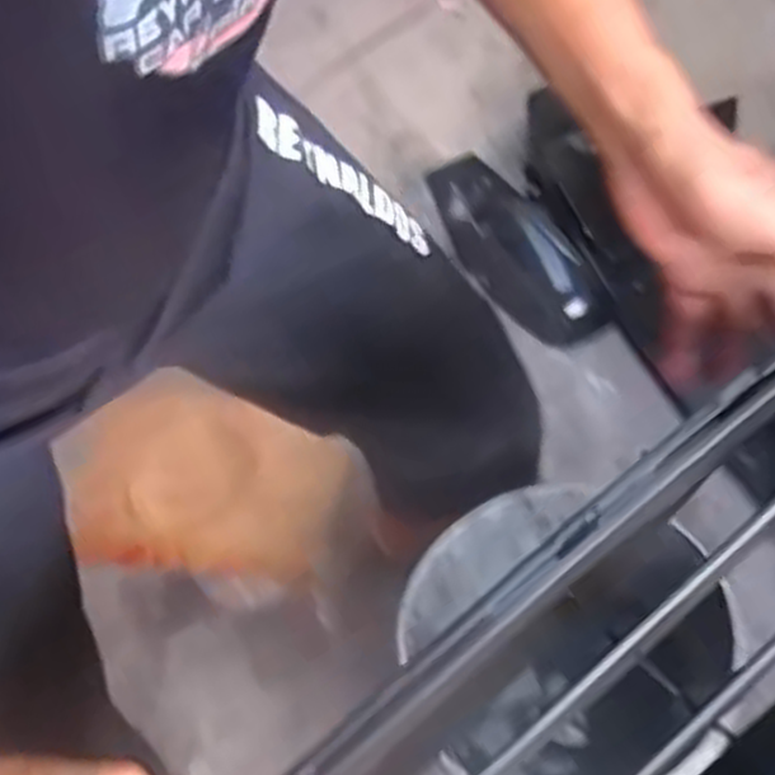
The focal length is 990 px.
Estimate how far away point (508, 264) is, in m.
1.444
